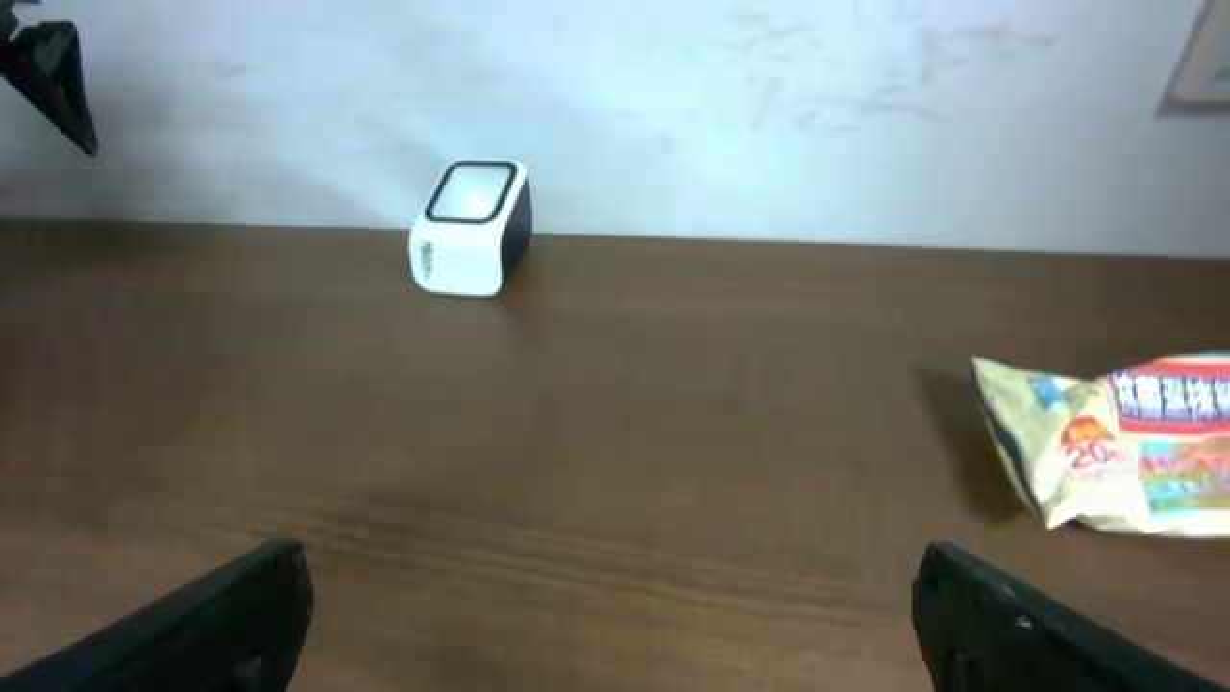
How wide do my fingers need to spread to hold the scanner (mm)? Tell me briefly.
Just about 116 mm.
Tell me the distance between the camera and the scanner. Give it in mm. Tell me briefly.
About 556 mm.
